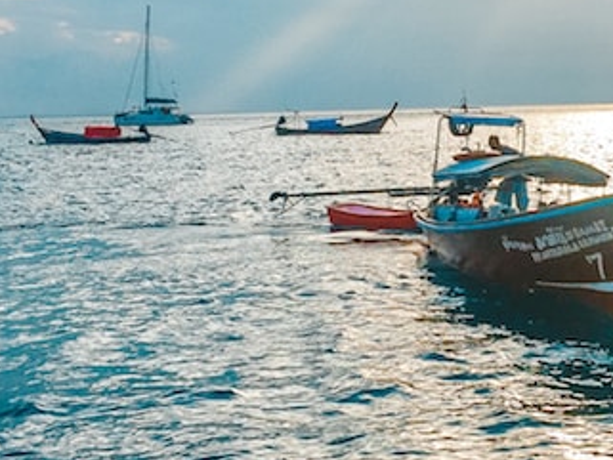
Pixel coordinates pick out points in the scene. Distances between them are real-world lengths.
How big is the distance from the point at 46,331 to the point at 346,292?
28.0ft

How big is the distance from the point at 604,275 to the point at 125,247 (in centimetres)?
2449

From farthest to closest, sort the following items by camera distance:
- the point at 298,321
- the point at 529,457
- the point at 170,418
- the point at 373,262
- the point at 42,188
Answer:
1. the point at 42,188
2. the point at 373,262
3. the point at 298,321
4. the point at 170,418
5. the point at 529,457

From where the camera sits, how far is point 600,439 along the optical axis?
1462 cm

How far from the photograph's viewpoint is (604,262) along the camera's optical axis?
2315 cm

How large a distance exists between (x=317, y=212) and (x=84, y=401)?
3525cm

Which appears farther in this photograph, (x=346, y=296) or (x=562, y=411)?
(x=346, y=296)

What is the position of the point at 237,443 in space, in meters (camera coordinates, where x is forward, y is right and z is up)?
(15.58, -1.02, -3.35)

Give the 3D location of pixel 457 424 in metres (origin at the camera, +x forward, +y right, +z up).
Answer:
(15.98, 2.52, -3.26)

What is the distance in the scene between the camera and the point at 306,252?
1524 inches

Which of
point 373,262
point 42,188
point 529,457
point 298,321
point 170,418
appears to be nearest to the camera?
point 529,457

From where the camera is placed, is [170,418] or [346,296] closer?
[170,418]

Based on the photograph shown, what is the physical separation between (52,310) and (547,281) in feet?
45.4

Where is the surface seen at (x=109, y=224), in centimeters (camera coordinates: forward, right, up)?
(5214, -983, 30)

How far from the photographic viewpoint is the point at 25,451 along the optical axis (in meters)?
16.0

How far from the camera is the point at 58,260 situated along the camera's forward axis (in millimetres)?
39348

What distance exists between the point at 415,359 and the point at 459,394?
301 centimetres

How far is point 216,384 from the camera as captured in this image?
1951 cm

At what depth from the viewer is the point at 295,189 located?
70.5m

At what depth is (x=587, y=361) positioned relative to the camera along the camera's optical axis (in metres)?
19.8

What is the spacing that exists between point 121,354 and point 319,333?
4593 millimetres

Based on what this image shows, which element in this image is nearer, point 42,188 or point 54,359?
point 54,359

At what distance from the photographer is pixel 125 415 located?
1776 centimetres
